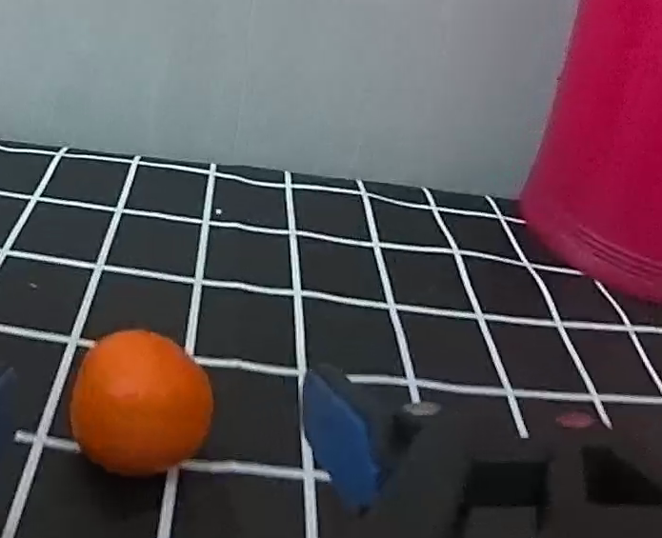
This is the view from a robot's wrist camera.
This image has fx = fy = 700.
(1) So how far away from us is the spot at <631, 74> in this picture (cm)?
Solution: 31 cm
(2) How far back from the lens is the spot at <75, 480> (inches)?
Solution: 7 in
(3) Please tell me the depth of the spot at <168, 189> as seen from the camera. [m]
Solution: 0.33 m
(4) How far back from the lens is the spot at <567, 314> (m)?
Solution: 0.31 m
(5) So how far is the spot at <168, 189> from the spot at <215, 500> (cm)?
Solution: 18 cm
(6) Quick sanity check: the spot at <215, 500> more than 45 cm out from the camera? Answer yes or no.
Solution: No
